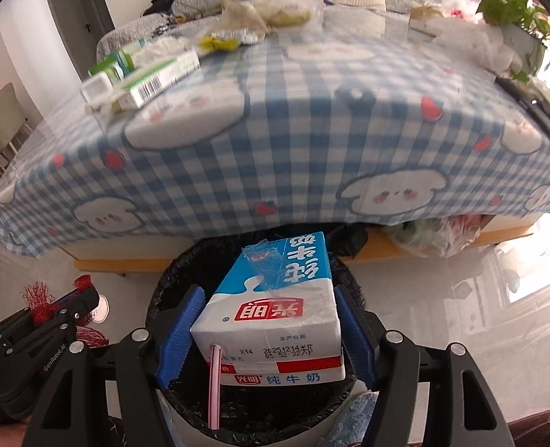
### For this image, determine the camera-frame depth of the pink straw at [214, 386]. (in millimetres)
Around 72 millimetres

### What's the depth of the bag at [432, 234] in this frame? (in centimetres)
Around 31.9 centimetres

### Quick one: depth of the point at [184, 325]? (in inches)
Around 3.3 inches

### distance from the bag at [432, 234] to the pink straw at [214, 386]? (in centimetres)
Around 37.4 centimetres

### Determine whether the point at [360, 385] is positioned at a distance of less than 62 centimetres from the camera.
Yes

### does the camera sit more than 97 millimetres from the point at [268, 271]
Yes

